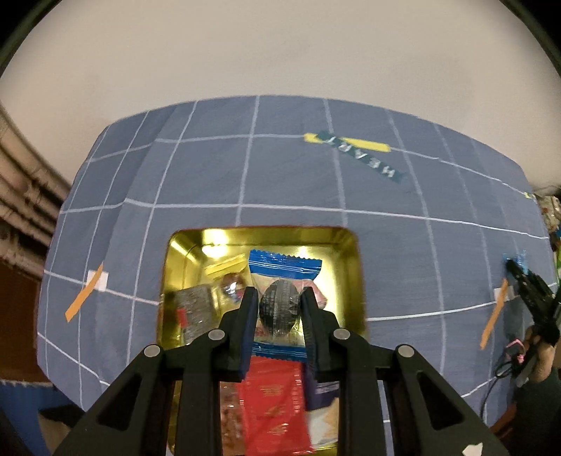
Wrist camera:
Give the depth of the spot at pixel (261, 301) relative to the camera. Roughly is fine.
115 mm.

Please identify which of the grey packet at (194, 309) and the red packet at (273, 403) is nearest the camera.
The nearer one is the red packet.

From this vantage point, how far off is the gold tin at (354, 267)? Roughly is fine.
Approximately 185 mm.

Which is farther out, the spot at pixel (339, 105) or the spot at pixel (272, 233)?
Looks like the spot at pixel (339, 105).

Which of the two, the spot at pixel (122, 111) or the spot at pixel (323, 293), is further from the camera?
the spot at pixel (122, 111)

